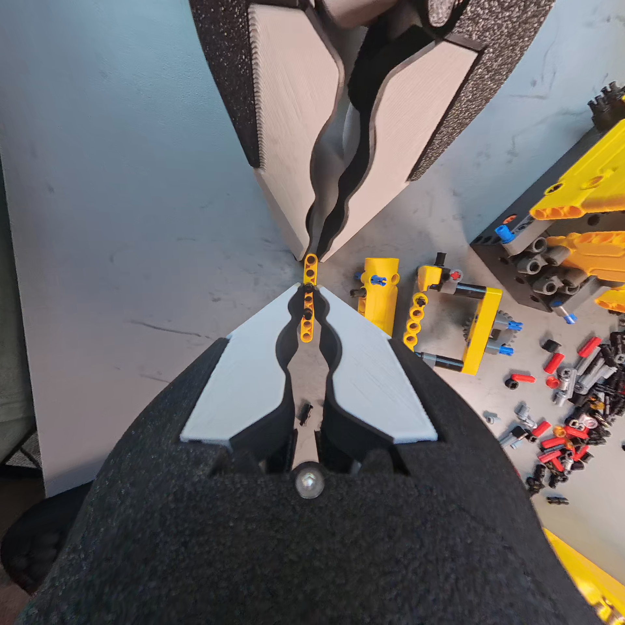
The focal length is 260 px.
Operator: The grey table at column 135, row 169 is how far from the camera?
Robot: Depth: 14.3 cm.
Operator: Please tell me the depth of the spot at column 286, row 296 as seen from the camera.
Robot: Roughly 12.1 cm from the viewpoint.
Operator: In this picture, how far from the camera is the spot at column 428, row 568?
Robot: 4.1 cm from the camera.
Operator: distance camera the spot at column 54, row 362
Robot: The depth is 17.0 cm.
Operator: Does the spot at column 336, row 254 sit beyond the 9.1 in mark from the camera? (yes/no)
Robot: no
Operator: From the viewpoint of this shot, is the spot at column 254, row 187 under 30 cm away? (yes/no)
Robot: yes
